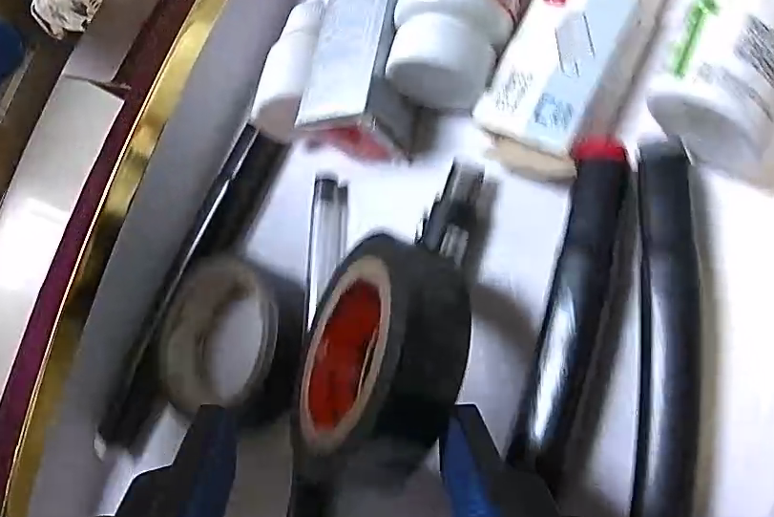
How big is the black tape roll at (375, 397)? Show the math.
Actual span ≈ 5.0 cm
Opposite edges: (348, 478), (420, 248)
Span in the image = √((420 - 348)² + (478 - 248)²) = 241 px
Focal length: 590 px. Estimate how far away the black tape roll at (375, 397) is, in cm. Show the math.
Depth = focal length · actual span / span in the image = 590 · 5.0 / 241 = 12.2 cm
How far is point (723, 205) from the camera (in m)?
0.109
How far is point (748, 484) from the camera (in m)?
0.091
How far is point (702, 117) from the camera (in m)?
0.098
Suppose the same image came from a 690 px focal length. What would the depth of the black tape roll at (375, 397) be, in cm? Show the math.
Depth = focal length · actual span / span in the image = 690 · 5.0 / 241 = 14.3 cm
